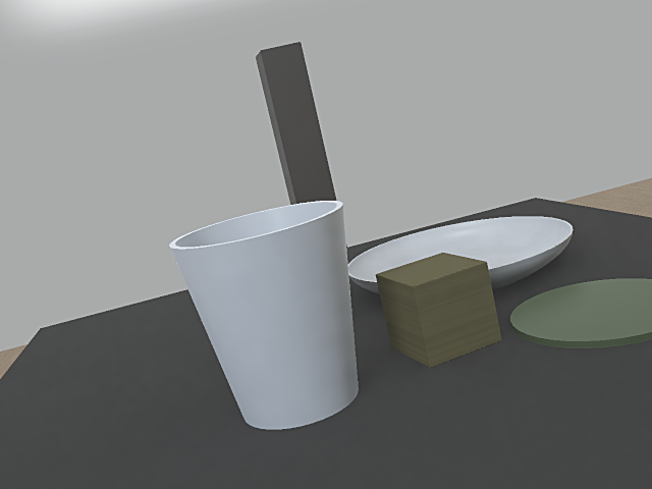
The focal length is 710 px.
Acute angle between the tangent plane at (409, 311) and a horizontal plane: 90 degrees
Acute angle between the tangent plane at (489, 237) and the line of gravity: 56 degrees
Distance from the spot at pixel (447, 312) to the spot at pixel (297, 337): 94 mm
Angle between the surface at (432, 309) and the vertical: 0 degrees
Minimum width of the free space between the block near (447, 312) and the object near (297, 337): 31 mm
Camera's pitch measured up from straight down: 79 degrees
